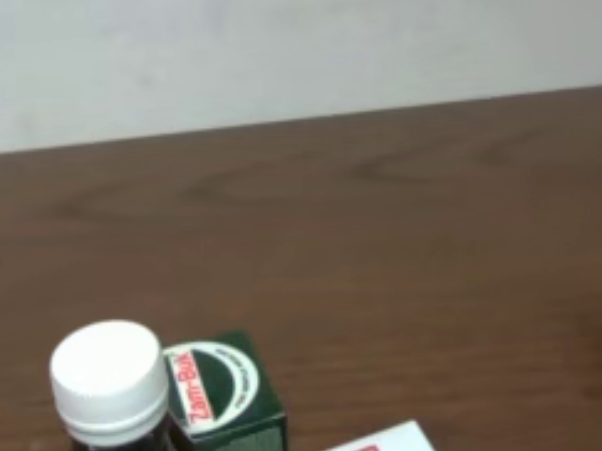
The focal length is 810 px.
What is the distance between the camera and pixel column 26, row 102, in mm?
~587 millimetres
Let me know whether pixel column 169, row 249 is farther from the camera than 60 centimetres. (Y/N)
N
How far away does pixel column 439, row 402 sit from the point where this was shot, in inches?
~13.8 inches
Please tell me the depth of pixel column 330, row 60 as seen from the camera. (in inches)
~24.1 inches
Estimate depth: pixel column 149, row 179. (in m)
~0.554 metres
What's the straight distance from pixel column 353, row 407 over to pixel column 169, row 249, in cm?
~17.1 centimetres
